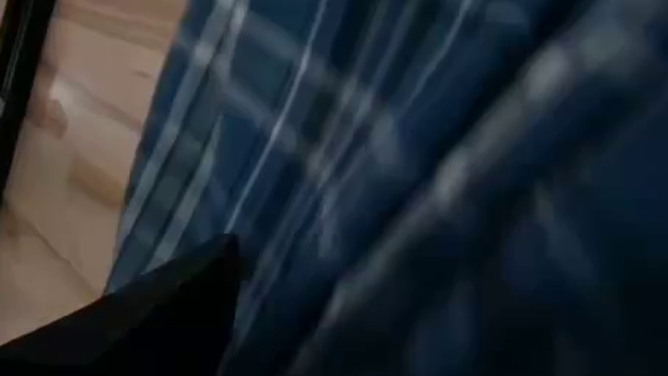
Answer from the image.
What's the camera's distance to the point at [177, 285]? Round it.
around 8 centimeters
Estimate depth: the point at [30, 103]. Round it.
around 52 centimeters
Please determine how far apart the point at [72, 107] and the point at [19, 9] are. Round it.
around 17 centimeters
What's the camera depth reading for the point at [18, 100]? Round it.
around 53 centimeters
